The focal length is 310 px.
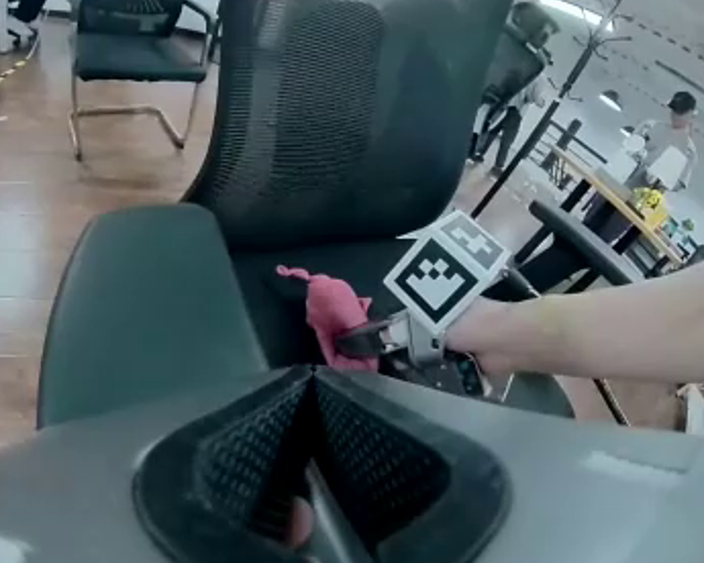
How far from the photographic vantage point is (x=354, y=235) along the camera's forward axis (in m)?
0.509

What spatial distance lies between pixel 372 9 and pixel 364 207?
10.72 inches

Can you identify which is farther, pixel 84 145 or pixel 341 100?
pixel 84 145

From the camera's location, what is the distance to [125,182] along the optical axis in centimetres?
92.3

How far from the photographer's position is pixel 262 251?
425 mm

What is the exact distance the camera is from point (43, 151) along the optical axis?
791 mm

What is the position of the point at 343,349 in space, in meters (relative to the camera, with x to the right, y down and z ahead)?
(-0.008, 0.077, 0.347)

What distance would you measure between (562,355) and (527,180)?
380.0 centimetres

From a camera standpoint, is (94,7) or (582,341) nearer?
(582,341)

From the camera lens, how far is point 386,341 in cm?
31.2

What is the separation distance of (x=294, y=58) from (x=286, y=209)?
0.185 meters

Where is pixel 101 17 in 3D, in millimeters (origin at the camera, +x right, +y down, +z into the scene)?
(-959, -1005, 677)

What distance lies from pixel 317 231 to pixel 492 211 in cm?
224.7

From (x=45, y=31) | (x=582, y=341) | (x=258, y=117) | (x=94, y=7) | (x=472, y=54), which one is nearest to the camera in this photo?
(x=582, y=341)

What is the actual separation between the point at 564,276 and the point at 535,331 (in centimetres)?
28.2

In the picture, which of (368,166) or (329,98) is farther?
(368,166)

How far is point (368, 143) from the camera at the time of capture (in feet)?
1.253

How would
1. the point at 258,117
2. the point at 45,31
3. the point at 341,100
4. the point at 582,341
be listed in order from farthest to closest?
the point at 45,31
the point at 341,100
the point at 258,117
the point at 582,341

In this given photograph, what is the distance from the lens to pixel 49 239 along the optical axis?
2.186ft

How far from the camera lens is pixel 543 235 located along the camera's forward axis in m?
1.816

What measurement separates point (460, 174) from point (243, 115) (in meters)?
0.397

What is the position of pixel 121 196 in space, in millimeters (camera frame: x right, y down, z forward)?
(-818, -280, 882)

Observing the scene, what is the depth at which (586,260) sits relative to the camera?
400 mm
